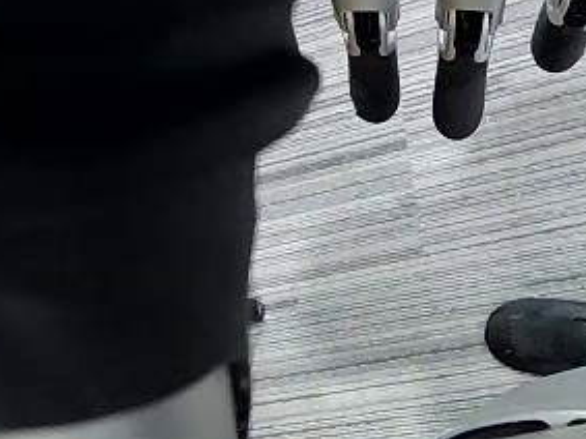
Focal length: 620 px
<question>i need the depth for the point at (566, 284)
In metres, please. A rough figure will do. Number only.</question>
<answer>0.53</answer>
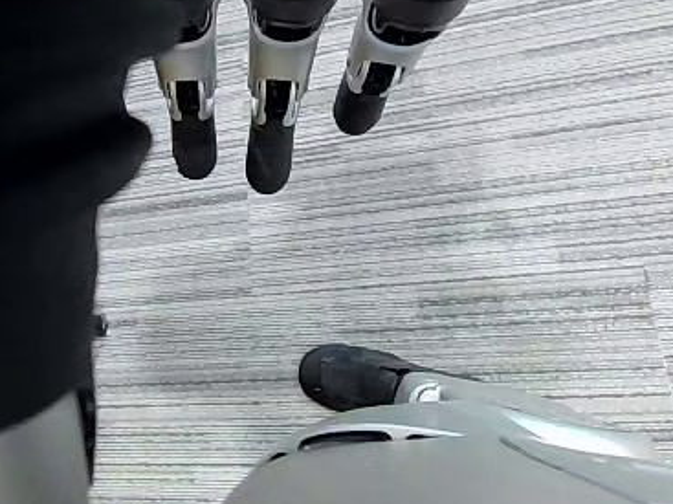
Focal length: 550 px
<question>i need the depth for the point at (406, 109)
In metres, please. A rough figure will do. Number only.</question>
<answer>0.61</answer>
